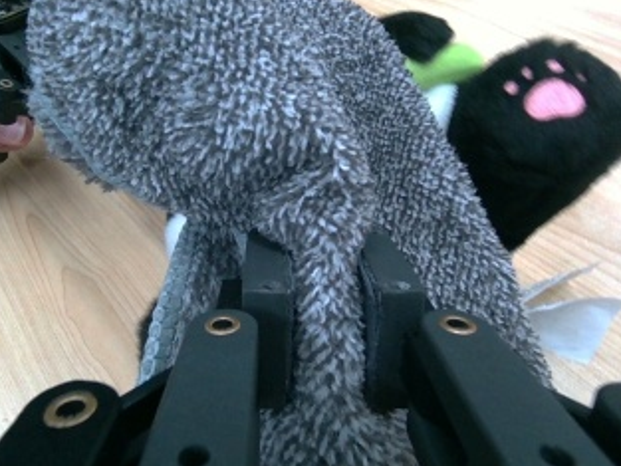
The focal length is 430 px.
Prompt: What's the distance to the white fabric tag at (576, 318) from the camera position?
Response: 20.8 cm

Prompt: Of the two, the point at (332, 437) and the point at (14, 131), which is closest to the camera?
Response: the point at (332, 437)

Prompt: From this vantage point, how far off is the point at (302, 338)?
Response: 7.9 cm

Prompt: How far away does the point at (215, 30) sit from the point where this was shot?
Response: 8.9 cm

